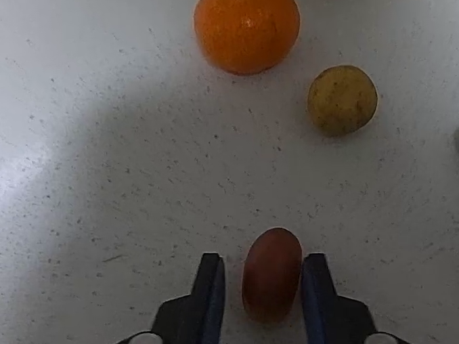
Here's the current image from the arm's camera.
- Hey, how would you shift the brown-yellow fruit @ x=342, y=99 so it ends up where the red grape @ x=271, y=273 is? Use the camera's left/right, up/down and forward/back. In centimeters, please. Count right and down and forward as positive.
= [-2.6, 5.6, -2.9]
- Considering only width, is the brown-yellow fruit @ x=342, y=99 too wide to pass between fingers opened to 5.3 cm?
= No.
